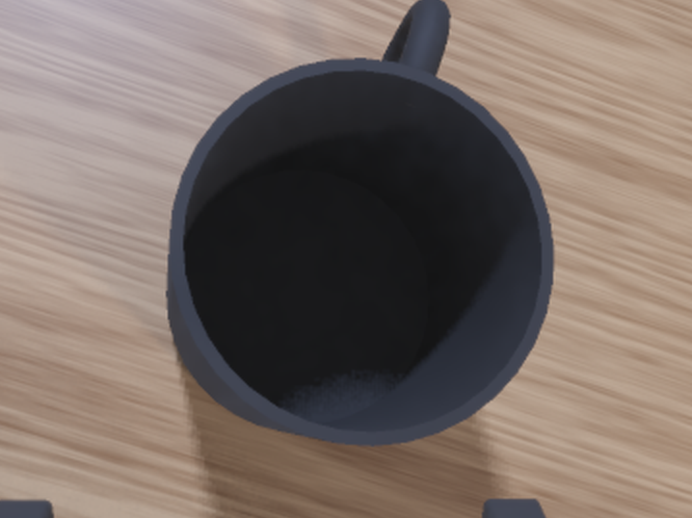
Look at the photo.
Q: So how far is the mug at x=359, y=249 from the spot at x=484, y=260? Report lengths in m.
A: They're about 0.055m apart.
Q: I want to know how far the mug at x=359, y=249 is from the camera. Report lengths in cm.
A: Looks like 27.2cm.
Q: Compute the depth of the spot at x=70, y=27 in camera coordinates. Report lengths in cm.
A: About 26.8cm.
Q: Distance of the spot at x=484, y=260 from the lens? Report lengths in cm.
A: About 22.8cm.
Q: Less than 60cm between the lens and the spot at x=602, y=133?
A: yes
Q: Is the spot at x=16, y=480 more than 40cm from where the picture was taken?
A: no
